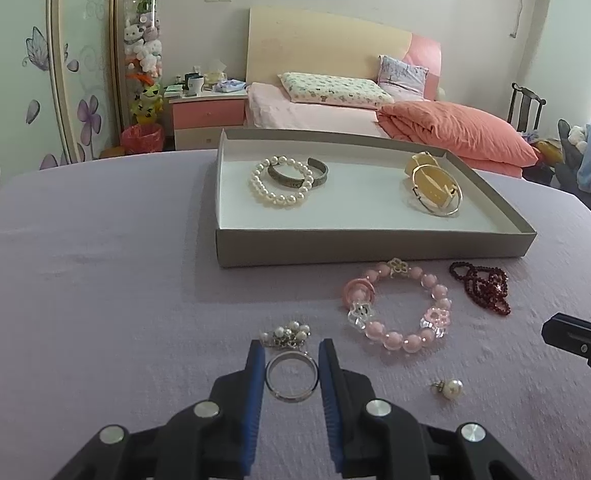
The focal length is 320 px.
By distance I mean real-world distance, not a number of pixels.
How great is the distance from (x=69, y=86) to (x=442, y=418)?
165.5cm

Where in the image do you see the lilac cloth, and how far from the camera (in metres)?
(89, 298), 0.190 metres

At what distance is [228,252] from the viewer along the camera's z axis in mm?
218

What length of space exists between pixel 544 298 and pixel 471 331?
130mm

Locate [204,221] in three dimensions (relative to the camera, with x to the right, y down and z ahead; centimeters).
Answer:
(-8.0, -1.8, 27.0)

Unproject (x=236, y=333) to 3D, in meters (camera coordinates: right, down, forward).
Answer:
(-0.036, 0.057, 0.186)

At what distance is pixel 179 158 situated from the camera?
36.6 cm

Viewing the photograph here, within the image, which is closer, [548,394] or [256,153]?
[548,394]

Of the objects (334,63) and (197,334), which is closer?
(197,334)

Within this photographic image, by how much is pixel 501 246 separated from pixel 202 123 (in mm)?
1845

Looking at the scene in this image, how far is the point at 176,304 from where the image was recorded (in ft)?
0.649

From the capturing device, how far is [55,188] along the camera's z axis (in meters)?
0.301

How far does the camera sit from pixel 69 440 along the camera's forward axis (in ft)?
0.365

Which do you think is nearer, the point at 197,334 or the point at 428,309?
the point at 197,334

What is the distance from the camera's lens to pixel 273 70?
6.266ft

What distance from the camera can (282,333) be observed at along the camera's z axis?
0.183 meters

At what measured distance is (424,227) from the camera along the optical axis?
30.4 cm

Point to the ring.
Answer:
(292, 375)

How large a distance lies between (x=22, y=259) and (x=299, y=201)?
0.914 feet
